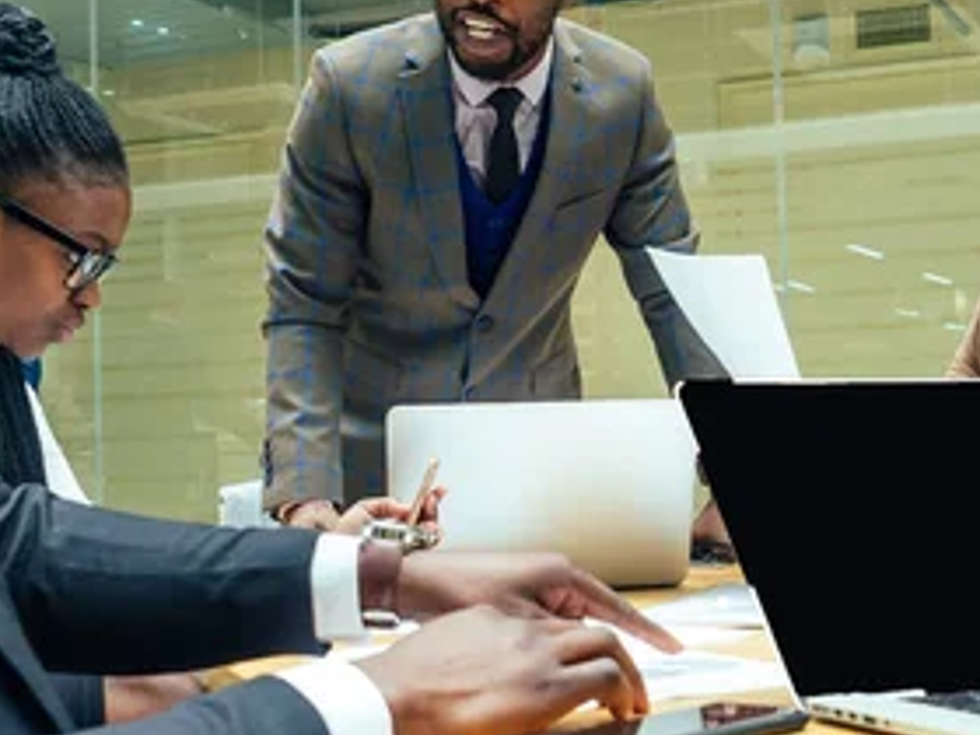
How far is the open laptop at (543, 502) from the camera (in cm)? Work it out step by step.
Opposite edges: (386, 488), (698, 488)
Actual size: about 33.4 cm
Apparent size = 698 - 386 = 312 px
Focal length: about 1750 px
Depth = focal length * actual size / apparent size = 1750 * 33.4 / 312 = 187.3 cm
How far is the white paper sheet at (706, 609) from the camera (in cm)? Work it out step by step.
Opposite edges: (648, 612), (761, 606)
Actual size: about 11.4 cm
Apparent size = sqrt((761 - 648)^2 + (612 - 606)^2) = 113 px
Depth = focal length * actual size / apparent size = 1750 * 11.4 / 113 = 176.5 cm
